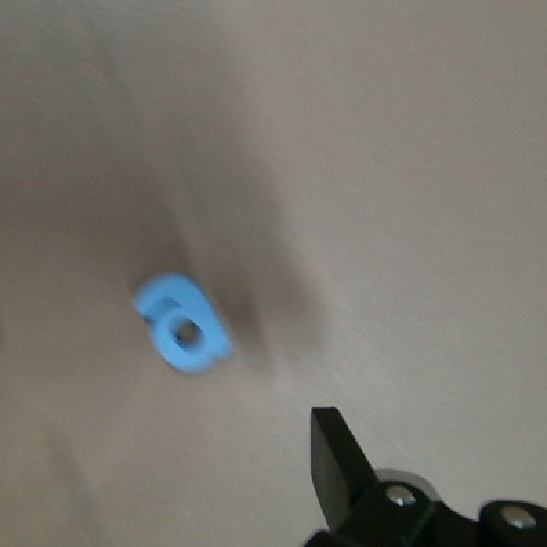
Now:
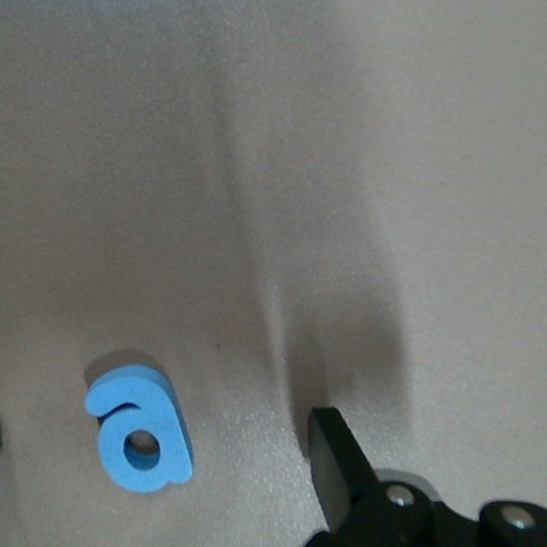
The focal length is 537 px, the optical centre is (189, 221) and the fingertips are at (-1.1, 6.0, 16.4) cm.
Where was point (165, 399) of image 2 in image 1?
[199, 294]
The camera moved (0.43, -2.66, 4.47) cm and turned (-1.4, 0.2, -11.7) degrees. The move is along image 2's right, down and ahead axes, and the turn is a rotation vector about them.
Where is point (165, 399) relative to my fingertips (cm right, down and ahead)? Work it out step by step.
Same point in image 1: (199, 294)
Lens distortion: small
Without the rotation = (199, 294) rotated by (1.4, -0.2, 11.7) degrees = (183, 281)
Parallax in y = 281 - 399 = -118 px
Pixels from centre = 281 - 221 = 60 px
Depth = (focal length × move down - pixels from centre × move ahead) / parallax = (537 × (-2.66) - 60 × 4.47) / (-118) = (-1428.42 - 268.2) / (-118) = -1696.62 / (-118) = 14.4 cm
Right of the camera = (x - centre x) × depth / focal length = (165 - 189) × 14.4 / 537 = -0.6 cm
Down from the camera = (y - centre y) × depth / focal length = (399 - 221) × 14.4 / 537 = 4.8 cm
From the fingertips = (right, down, depth) - fingertips = (-0.6, 4.8, 14.4) - (-1.1, 6.0, 16.4) = (0.5, -1.2, -2.0) cm
Between the fingers? maybe
